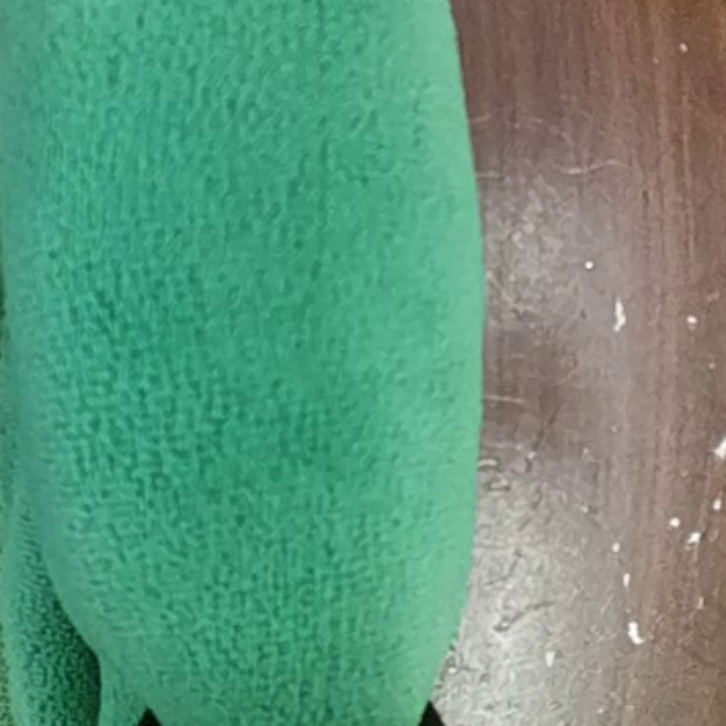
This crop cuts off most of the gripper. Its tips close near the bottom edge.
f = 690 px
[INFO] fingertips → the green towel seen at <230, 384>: 58 millimeters
